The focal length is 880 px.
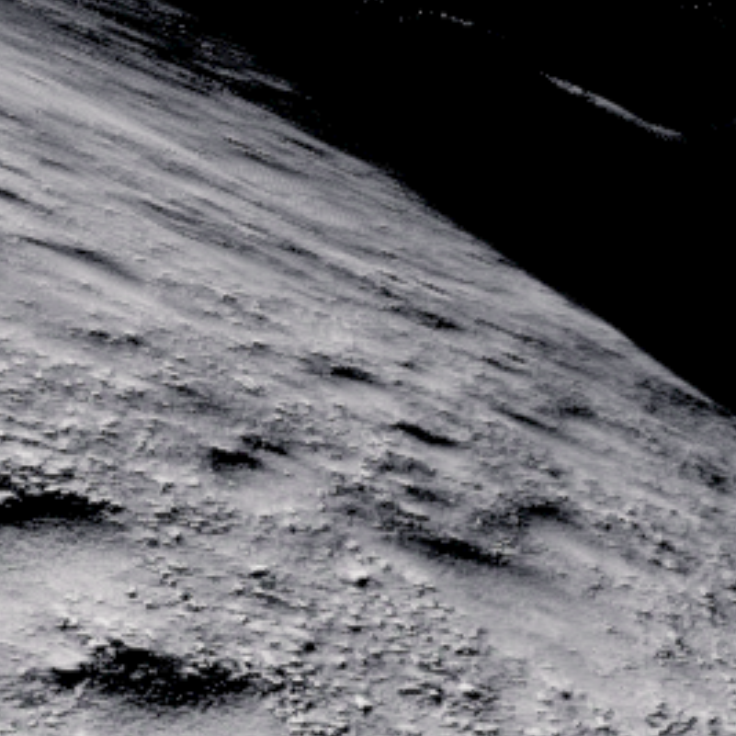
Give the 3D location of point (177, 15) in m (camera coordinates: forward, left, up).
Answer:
(23.39, 4.37, 8.57)

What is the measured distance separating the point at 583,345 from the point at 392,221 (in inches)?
167

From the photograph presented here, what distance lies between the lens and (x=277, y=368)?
7010mm

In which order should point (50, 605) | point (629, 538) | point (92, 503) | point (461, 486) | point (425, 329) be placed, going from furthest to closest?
1. point (425, 329)
2. point (629, 538)
3. point (461, 486)
4. point (92, 503)
5. point (50, 605)

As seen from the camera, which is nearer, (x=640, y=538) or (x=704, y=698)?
(x=704, y=698)

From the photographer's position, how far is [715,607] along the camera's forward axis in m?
6.43

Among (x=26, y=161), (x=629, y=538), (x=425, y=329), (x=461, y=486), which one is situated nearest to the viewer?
(x=461, y=486)

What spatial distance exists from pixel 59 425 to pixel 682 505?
6.57 m

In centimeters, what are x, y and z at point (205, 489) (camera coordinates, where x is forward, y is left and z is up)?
(467, 77, -63)

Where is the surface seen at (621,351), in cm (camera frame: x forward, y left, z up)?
(1567, -472, 28)

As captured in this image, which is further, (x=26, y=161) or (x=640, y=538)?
(x=26, y=161)

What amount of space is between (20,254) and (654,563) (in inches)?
205

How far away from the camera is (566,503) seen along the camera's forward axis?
7.18 meters

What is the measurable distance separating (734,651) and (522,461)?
8.41ft

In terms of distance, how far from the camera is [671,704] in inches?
182

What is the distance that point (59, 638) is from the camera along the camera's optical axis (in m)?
3.19

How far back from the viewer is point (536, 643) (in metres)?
4.62

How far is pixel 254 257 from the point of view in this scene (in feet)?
33.7

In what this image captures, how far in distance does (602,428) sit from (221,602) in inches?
300

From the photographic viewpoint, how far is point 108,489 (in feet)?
14.0

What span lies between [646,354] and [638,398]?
3380 mm

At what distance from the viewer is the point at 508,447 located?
7920 millimetres

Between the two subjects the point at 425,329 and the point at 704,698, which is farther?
the point at 425,329
